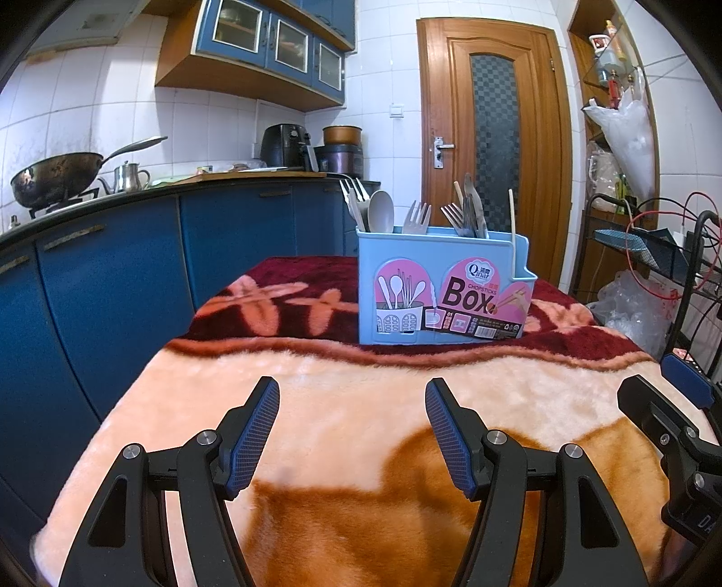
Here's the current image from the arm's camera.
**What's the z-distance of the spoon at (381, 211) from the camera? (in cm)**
~26.9 cm.

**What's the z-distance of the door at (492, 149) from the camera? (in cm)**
~115.9 cm.

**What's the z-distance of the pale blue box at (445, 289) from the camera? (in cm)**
~24.2 cm.

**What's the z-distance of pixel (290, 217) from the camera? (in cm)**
~95.2 cm.

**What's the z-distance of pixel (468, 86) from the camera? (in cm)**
~103.5 cm.

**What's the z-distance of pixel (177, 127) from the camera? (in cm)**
~82.9 cm.

